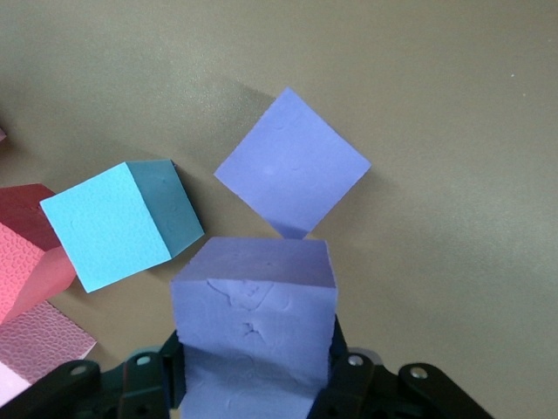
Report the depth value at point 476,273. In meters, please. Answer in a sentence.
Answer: The distance between the lens and point 476,273 is 0.24 m.
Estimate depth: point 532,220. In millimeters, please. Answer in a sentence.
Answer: Seen from the camera, point 532,220 lies at a depth of 233 mm.
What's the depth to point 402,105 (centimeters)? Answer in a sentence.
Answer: Along the camera's viewing axis, point 402,105 is 23 cm out.
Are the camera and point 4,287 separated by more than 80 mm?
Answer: yes
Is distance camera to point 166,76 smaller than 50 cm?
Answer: yes
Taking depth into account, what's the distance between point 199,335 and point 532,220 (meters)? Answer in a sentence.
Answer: The direct distance between point 199,335 and point 532,220 works out to 0.24 m.
